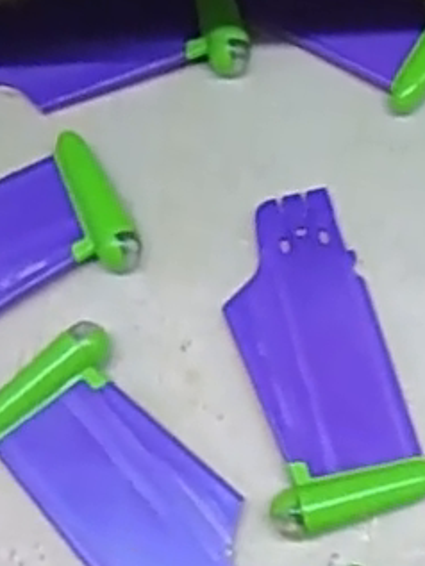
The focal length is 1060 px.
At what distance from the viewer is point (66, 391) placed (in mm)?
276

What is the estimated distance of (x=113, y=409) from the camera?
275mm

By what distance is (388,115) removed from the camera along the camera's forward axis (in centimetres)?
30.8

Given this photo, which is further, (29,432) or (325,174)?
(325,174)

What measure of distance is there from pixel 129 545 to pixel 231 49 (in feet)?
0.467

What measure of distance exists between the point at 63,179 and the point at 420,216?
10.0 cm

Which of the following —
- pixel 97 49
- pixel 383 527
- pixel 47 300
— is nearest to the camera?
pixel 383 527

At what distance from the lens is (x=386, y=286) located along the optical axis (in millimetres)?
286

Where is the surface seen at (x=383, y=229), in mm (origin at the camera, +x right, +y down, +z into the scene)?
(48, -15, 293)

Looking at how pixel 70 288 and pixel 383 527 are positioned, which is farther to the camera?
pixel 70 288

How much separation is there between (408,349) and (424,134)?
6.6 cm

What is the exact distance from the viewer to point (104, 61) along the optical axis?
1.047ft

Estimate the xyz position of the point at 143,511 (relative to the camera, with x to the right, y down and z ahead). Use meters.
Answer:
(-0.017, 0.057, 0.265)

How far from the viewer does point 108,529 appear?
265 mm

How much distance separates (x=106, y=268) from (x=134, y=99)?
0.056 metres

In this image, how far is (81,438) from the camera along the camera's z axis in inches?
10.69

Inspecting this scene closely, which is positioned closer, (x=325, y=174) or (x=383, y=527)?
(x=383, y=527)

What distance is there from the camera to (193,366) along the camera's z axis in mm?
283

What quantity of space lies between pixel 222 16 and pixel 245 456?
13.0cm

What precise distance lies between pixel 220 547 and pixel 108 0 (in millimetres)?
164

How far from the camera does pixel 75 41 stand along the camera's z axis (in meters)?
0.320

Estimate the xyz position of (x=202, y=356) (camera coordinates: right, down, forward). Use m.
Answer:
(-0.003, 0.020, 0.284)

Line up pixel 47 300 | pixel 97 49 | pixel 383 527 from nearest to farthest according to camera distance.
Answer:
1. pixel 383 527
2. pixel 47 300
3. pixel 97 49
